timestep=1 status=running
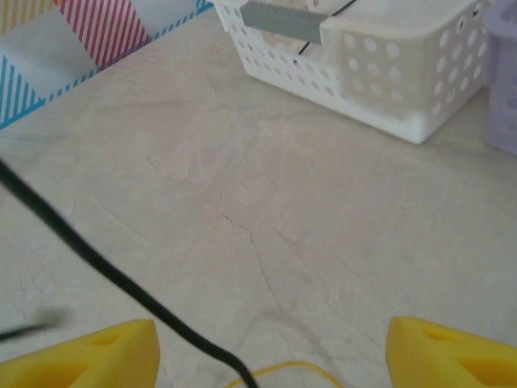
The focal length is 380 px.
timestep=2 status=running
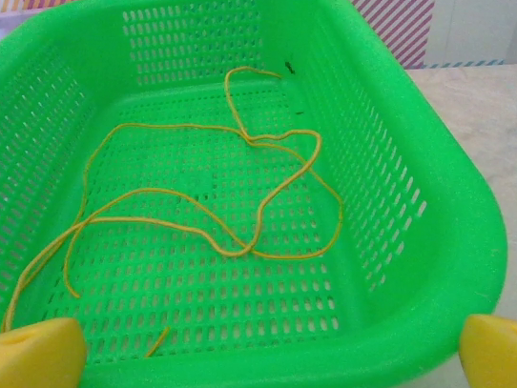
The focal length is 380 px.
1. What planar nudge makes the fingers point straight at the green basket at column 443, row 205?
That's 6.1 cm right and 1.2 cm up.
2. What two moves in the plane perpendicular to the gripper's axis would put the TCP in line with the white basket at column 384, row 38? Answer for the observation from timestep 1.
Jog 5.9 cm right and 6.1 cm up.
